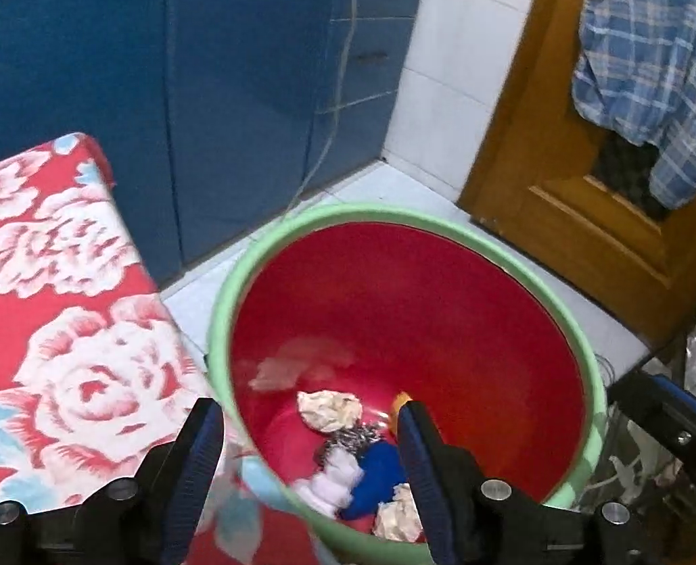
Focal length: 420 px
From the lens, the white wad located at [334, 480] is about 362mm away.
The nearer to the camera, of the spot at pixel [408, 104] and the green-rimmed red basin located at [458, 238], is the green-rimmed red basin located at [458, 238].
In the comparison between the table located at [65, 271] and the spot at pixel [460, 139], the closer to the camera is the table located at [65, 271].
